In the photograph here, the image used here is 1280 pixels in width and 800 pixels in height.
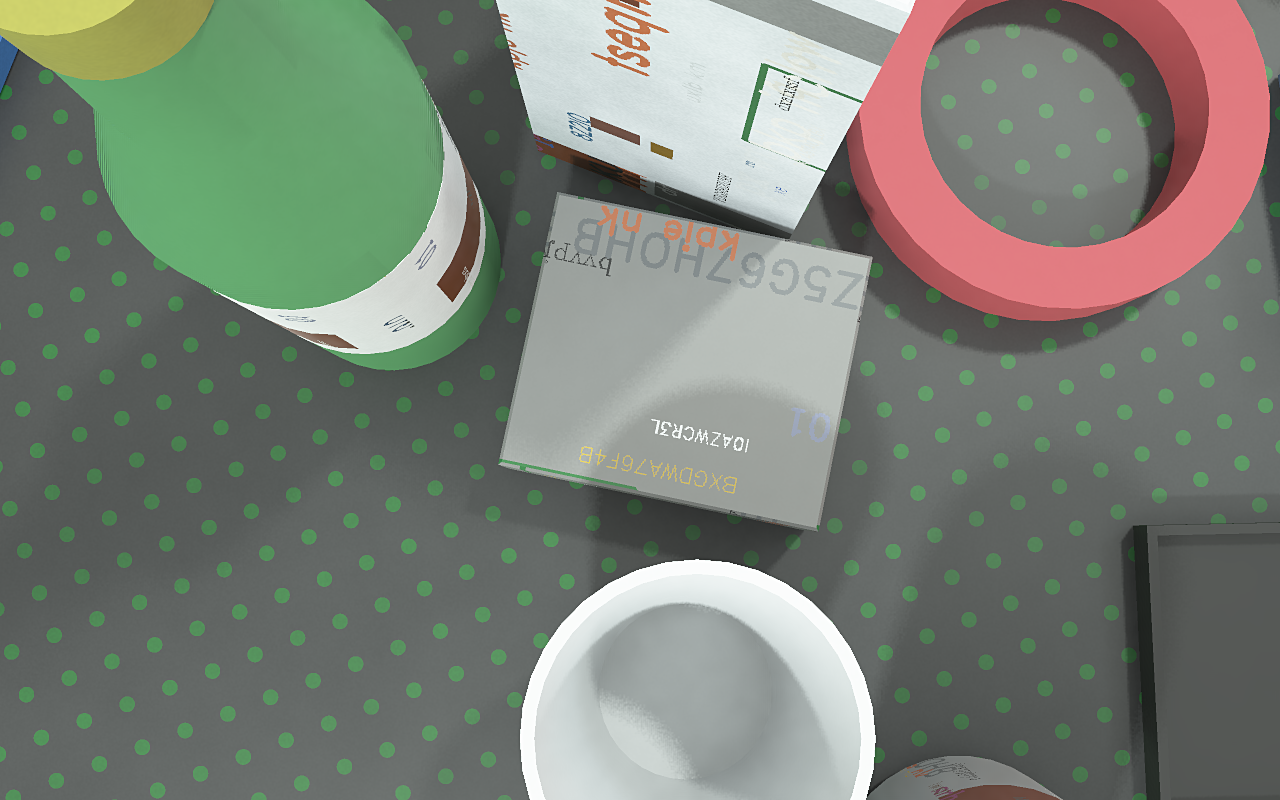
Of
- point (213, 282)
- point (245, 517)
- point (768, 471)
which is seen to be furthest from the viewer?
point (245, 517)

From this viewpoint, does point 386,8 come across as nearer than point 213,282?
No

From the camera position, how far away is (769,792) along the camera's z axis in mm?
346

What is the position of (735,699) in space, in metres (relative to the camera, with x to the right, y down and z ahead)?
(0.026, 0.080, 0.382)

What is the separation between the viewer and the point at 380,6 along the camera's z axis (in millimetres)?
402

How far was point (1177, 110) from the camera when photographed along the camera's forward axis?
39.6 cm

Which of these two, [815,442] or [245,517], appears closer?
[815,442]

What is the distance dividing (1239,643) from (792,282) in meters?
0.16

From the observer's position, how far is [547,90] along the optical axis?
0.33m

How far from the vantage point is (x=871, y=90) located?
37.5 cm

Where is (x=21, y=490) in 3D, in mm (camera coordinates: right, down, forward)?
(-169, 25, 391)

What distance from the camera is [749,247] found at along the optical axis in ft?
1.20

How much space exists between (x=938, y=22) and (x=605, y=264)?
0.11 meters

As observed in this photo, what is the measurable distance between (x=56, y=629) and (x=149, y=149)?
216mm

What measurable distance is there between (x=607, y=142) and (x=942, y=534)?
140 mm

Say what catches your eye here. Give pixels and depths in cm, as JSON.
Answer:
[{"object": "box", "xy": [686, 362], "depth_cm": 36.2}]

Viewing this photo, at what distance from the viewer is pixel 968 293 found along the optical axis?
15.01 inches

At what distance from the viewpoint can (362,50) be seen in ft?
0.79
